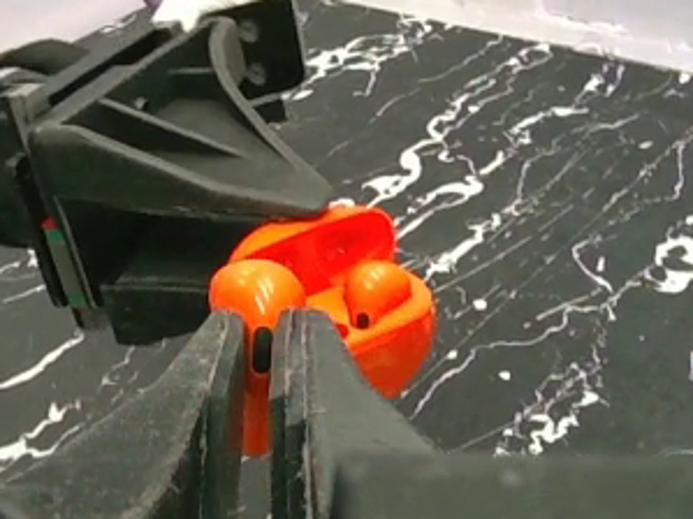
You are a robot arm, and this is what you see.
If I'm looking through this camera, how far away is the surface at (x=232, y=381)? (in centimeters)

Somewhere near 12.0 centimeters.

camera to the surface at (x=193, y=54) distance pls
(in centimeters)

That's 29.8 centimeters.

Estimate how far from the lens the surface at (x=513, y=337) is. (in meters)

Close to 0.422 meters.

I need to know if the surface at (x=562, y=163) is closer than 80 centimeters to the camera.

yes

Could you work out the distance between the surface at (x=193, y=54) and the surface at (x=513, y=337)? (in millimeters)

approx 205 millimeters

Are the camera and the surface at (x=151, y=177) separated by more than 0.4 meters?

no

